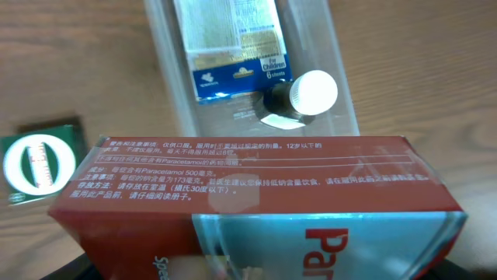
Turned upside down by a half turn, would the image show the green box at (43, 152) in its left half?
No.
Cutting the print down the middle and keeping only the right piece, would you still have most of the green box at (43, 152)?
No.
